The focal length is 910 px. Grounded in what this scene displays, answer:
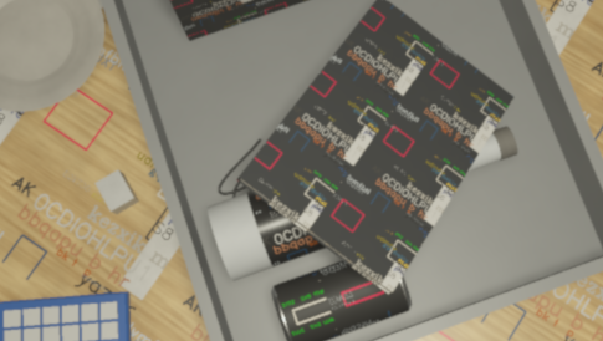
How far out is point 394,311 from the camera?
85.5 centimetres

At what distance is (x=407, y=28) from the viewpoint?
0.889 metres

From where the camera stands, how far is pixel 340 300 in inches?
33.15

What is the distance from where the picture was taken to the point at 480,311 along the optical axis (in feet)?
2.720

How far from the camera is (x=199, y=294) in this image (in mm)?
842

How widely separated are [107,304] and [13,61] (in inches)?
10.91

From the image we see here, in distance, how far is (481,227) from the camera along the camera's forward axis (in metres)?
0.914

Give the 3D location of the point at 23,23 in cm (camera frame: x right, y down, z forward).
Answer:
(-29.5, -15.6, 97.1)

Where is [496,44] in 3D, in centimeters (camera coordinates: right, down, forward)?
(20.5, -13.2, 94.6)

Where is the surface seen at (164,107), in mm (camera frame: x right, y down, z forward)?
(-142, -65, 949)

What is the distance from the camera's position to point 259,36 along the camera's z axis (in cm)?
95.8

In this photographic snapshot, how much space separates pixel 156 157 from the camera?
0.866 metres

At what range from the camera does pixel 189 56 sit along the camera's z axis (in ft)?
3.142
